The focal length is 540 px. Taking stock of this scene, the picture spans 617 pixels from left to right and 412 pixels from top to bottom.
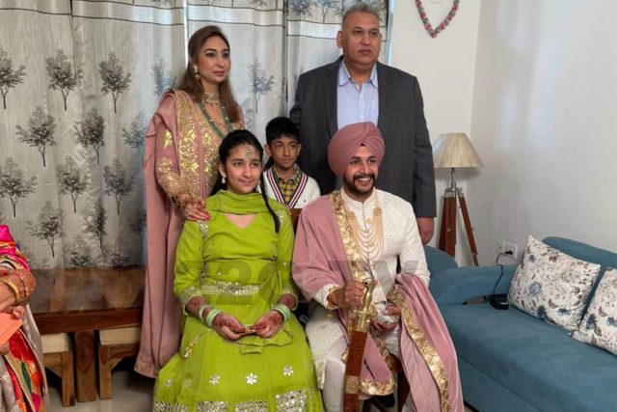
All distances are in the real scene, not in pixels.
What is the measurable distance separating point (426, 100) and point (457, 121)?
0.26 metres

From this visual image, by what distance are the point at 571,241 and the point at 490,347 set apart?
2.36ft

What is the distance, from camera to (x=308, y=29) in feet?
9.98

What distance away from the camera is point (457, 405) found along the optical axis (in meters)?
1.78

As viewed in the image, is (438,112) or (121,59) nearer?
(121,59)

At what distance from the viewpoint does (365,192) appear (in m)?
1.99

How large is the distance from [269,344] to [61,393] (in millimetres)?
1333

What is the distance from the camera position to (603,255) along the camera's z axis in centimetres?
233

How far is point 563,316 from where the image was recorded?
2320 millimetres

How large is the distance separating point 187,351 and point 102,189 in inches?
58.7

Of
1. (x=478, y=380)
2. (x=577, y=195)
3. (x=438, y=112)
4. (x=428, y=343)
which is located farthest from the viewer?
(x=438, y=112)

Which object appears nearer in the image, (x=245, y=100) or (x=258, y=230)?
(x=258, y=230)

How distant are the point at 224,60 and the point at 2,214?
1519 millimetres

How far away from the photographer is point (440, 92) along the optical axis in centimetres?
346

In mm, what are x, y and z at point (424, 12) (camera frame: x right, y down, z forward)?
(706, -1178, 3293)

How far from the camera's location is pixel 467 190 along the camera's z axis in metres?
3.63

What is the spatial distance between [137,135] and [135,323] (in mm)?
1043

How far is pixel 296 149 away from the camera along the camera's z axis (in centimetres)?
234

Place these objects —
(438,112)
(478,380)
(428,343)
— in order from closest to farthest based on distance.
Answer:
(428,343)
(478,380)
(438,112)

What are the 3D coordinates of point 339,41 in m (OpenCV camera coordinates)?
(0.14, -0.75, 2.46)

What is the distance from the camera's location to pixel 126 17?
9.12 ft

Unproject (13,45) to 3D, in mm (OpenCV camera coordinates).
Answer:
(-1430, -777, 2631)

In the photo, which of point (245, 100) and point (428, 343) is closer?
point (428, 343)
